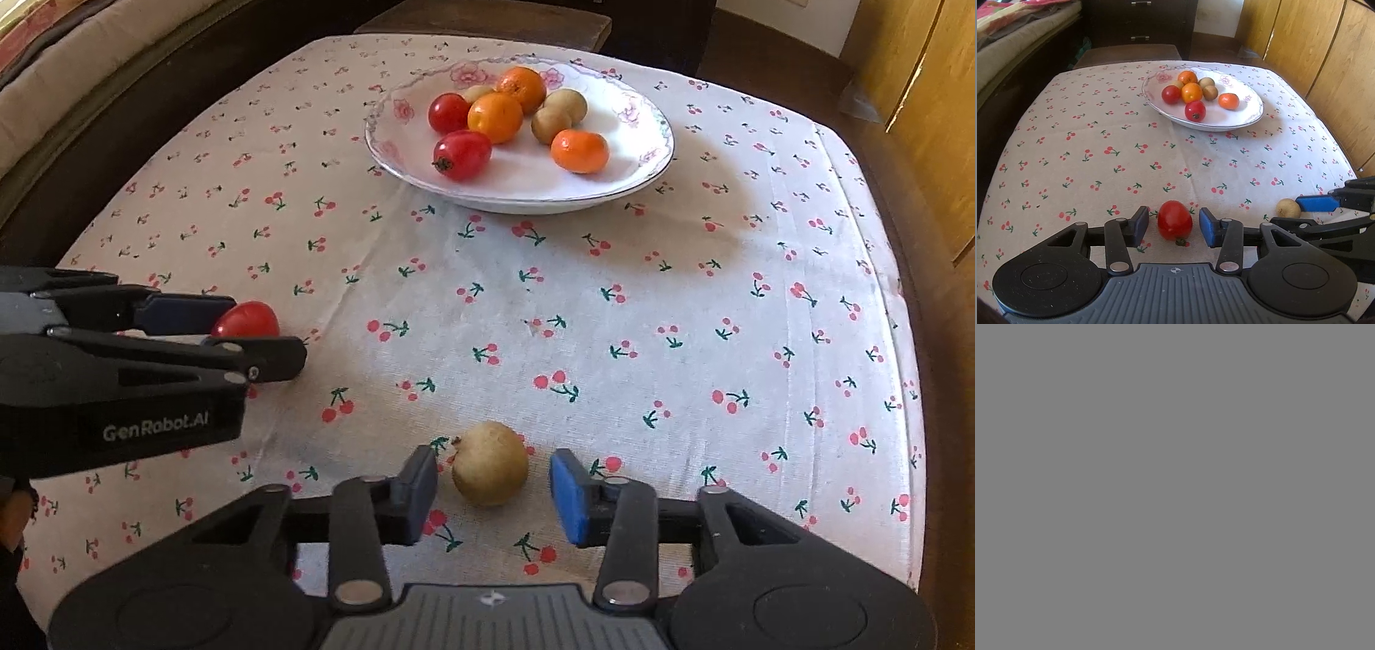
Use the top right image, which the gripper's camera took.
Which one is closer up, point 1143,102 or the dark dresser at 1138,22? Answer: Point 1143,102
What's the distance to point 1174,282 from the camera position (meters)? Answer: Roughly 0.054 m
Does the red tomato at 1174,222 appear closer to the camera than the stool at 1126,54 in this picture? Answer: Yes
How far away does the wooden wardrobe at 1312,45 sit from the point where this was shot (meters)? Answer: Roughly 0.529 m
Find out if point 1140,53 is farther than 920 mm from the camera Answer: No
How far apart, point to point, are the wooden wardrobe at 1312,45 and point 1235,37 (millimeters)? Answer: Roughly 775 mm
